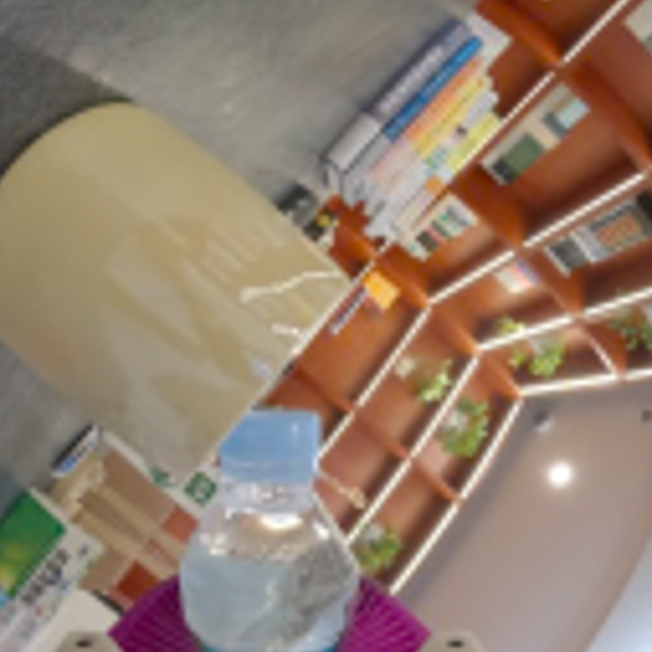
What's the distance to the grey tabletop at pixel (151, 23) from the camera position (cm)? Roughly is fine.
10 cm
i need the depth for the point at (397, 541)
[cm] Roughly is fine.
224 cm
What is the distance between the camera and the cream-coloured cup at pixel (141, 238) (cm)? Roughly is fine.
9 cm
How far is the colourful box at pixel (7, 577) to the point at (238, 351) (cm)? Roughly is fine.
31 cm
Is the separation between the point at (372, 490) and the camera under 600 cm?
yes
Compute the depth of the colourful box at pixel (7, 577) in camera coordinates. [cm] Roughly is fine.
23 cm
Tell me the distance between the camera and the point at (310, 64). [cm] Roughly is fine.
21 cm
